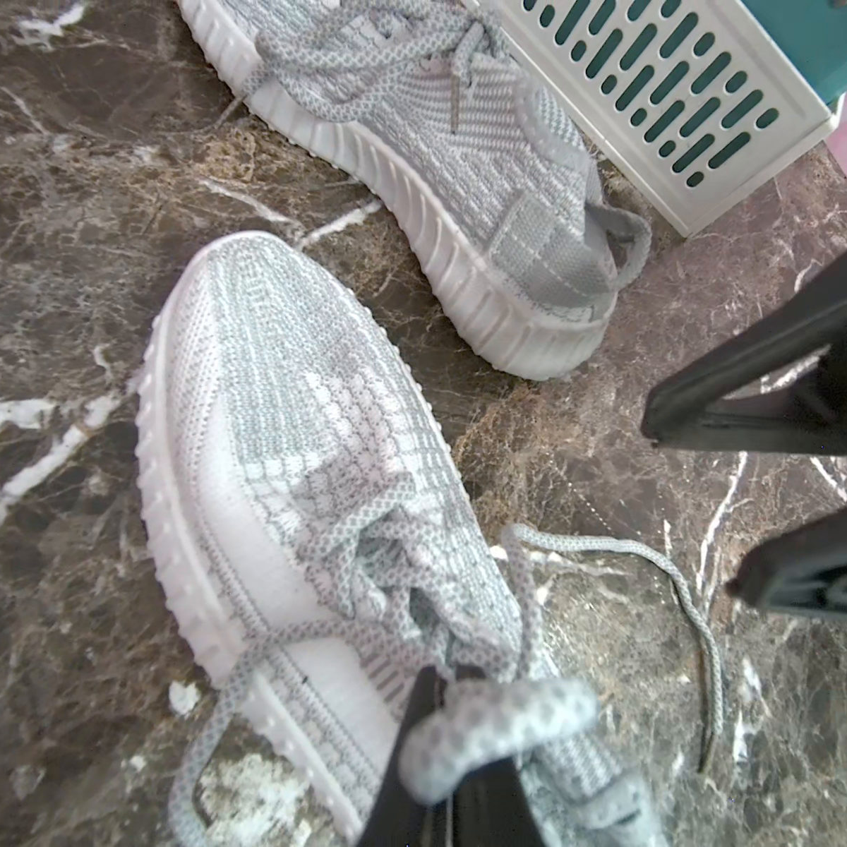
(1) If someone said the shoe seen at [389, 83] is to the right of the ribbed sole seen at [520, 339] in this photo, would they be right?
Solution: no
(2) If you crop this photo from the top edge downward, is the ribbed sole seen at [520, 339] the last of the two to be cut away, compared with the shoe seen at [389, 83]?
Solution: yes
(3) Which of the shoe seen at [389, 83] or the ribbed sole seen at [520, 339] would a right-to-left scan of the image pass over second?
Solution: the shoe
